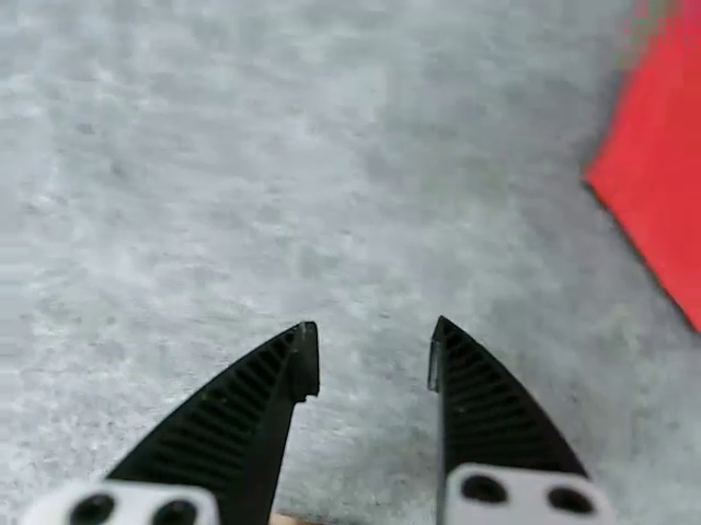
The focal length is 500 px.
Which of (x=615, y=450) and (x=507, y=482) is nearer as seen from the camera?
(x=507, y=482)

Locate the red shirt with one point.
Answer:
[663,164]

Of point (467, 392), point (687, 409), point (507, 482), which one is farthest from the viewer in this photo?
point (687, 409)

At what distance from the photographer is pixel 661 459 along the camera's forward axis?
0.220m

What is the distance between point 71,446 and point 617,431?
246 millimetres

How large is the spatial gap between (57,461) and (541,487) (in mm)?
234

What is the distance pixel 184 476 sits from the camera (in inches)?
3.17

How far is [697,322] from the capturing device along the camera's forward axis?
0.666 ft

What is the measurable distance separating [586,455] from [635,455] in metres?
0.021

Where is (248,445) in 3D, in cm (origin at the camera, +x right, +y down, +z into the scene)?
(-1.6, 3.3, 8.8)

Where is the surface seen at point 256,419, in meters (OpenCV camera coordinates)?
(-0.015, 0.031, 0.095)

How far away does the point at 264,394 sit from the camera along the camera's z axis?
0.103m

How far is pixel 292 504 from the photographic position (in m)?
0.236

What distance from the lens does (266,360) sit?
114mm

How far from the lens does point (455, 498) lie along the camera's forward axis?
72 millimetres

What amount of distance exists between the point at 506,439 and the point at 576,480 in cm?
1.4

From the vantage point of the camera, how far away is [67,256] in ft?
0.682

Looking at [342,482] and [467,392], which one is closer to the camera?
[467,392]
